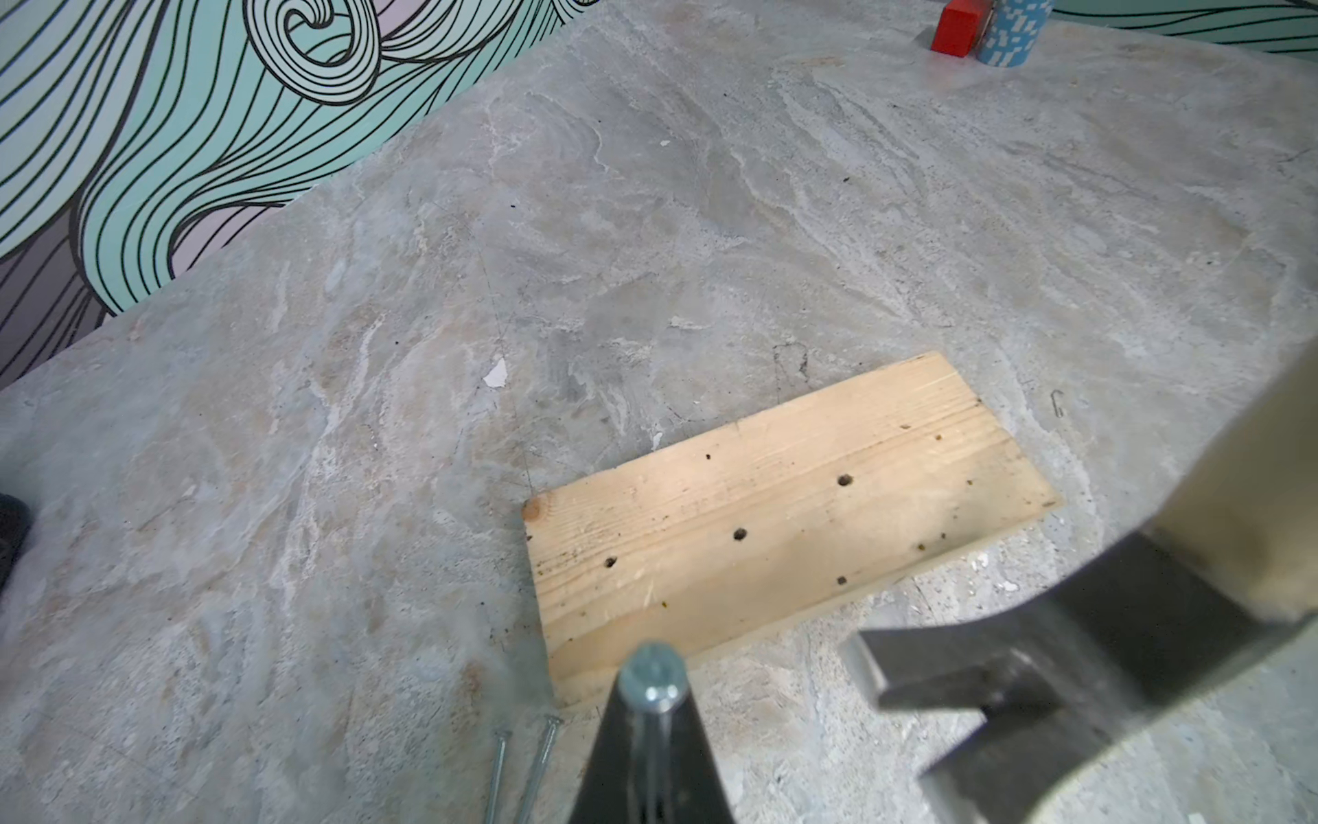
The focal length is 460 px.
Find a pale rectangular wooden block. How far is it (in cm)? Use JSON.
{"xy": [867, 478], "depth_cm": 18.9}
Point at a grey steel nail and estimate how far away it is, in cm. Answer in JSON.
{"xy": [551, 725], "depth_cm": 19.2}
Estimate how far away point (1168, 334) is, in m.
0.250
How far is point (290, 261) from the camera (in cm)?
37.6
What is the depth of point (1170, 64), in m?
0.366
